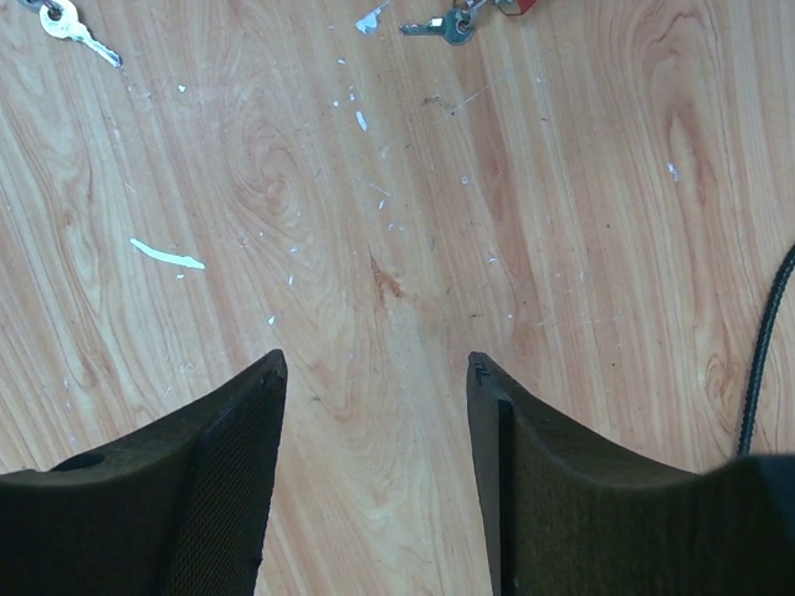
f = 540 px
<question>Is the key near x=62, y=27 less than 10cm away from the gripper tips or not?</question>
<answer>No</answer>
